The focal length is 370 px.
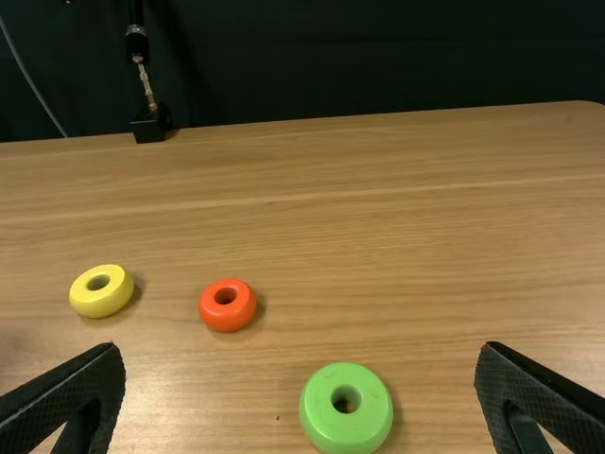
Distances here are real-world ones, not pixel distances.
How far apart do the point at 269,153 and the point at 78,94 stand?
447 millimetres

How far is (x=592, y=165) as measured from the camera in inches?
16.82

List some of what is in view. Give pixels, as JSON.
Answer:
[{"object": "light green ring", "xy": [320, 434]}]

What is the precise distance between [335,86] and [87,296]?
53.4cm

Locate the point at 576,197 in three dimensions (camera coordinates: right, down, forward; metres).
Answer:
(0.292, -0.033, 0.379)

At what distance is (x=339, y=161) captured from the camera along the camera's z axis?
18.82 inches

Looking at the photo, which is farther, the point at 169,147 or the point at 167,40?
the point at 167,40

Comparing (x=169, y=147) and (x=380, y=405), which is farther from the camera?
(x=169, y=147)

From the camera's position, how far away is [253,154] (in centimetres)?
51.1

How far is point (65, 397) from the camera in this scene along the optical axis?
2.88 inches

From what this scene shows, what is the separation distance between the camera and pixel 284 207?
1.318 feet

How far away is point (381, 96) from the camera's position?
2.165 feet

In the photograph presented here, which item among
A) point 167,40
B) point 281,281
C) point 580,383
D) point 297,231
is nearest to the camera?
point 580,383

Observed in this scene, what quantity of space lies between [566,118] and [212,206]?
528mm

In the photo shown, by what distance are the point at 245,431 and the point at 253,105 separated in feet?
1.93

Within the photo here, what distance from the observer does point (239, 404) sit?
23.1 cm

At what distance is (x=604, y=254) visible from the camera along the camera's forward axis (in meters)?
0.31

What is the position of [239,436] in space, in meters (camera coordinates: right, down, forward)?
(-0.034, 0.123, 0.216)
